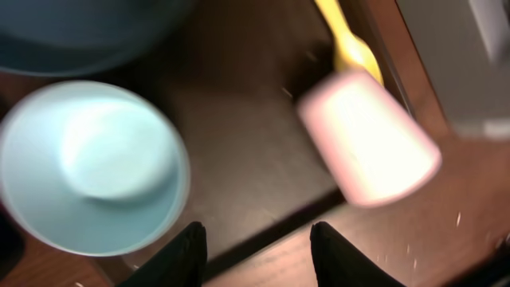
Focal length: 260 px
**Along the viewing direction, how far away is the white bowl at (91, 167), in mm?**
205mm

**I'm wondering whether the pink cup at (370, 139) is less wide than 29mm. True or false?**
False

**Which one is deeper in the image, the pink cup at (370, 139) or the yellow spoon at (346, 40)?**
The yellow spoon

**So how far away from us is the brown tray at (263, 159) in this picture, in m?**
0.227m

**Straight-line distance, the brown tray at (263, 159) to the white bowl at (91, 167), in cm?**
14.0cm

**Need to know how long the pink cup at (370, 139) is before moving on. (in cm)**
9.7cm

